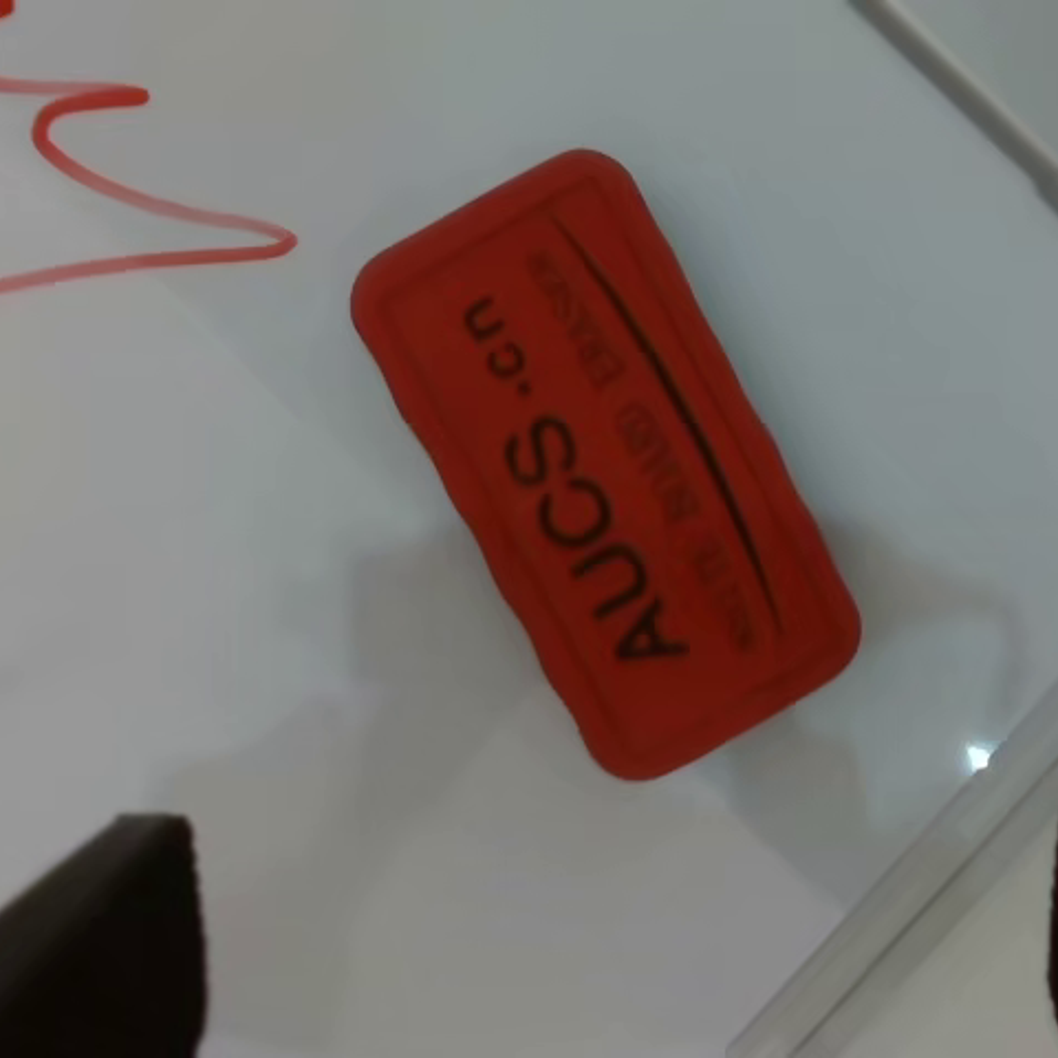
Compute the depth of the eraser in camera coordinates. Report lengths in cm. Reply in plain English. About 25.5 centimetres from the camera.
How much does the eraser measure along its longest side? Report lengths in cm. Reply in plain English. Approximately 11.2 centimetres.
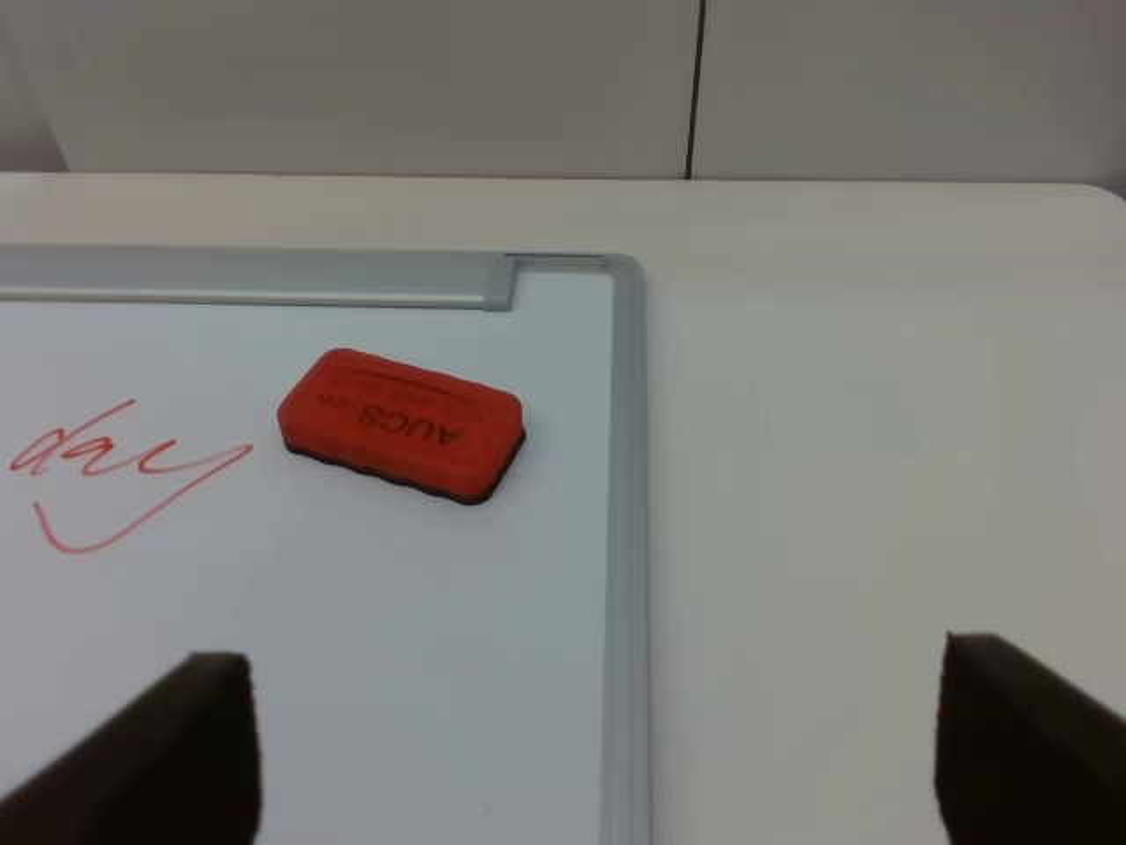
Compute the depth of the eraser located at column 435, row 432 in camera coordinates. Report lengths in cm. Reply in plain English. About 45.7 centimetres from the camera.
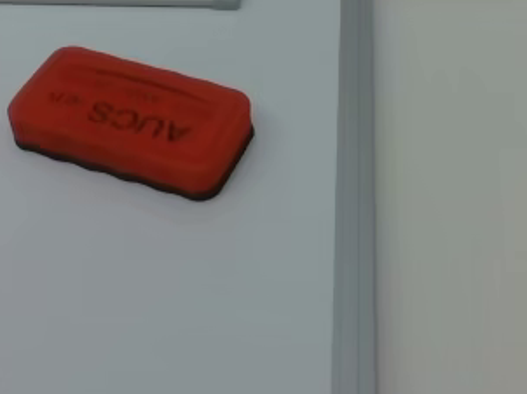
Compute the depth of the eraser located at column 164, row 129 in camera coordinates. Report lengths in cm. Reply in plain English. About 45.6 centimetres from the camera.
